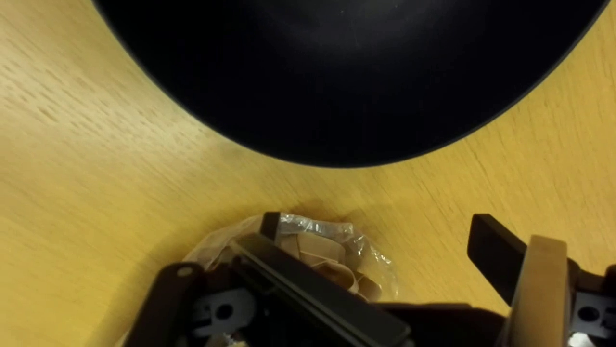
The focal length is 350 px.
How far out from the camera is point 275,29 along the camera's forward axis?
165 mm

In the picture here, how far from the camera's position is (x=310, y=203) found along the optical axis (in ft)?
0.758

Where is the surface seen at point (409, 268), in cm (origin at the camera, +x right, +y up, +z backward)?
(7.8, -7.3, -27.6)

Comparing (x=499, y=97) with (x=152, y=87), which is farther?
(x=152, y=87)

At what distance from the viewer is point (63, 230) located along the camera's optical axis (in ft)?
0.751

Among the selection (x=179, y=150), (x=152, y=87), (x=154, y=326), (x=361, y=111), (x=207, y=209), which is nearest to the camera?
(x=154, y=326)

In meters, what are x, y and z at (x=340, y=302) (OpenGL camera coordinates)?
(0.008, -0.031, -0.085)

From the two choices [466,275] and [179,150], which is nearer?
[179,150]

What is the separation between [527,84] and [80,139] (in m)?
0.216

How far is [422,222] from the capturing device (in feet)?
0.820

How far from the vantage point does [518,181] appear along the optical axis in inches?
9.35

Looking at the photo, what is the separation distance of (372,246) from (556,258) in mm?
153

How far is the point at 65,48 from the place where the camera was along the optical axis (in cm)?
16.9

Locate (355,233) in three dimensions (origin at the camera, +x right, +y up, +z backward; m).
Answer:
(0.032, -0.040, -0.244)

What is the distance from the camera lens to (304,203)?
0.756ft

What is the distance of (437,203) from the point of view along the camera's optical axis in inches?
9.51

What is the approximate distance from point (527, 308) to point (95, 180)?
0.221m

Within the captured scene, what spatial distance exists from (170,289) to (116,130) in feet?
0.436

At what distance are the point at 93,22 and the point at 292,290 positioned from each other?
157 millimetres

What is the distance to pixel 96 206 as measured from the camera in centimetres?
22.1

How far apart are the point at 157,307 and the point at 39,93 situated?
0.154m

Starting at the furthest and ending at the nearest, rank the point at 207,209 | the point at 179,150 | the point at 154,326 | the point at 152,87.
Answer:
the point at 207,209 → the point at 179,150 → the point at 152,87 → the point at 154,326
